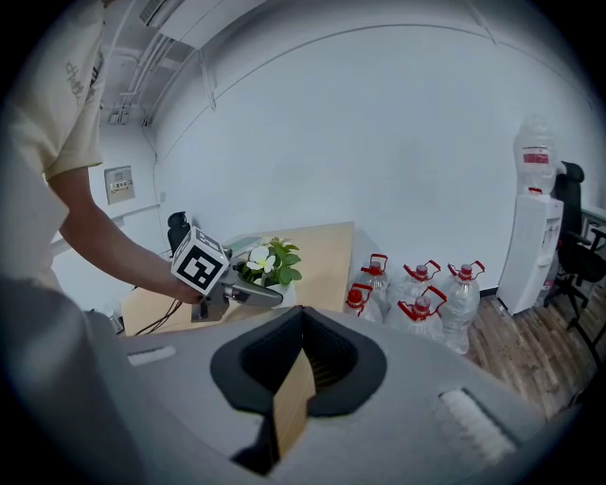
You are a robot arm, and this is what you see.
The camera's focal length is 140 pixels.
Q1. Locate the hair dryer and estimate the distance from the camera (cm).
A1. no hair dryer visible

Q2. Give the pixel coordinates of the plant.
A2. column 269, row 261

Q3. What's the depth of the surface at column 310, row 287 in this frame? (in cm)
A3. about 32.6cm

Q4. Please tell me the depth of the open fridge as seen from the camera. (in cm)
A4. not visible

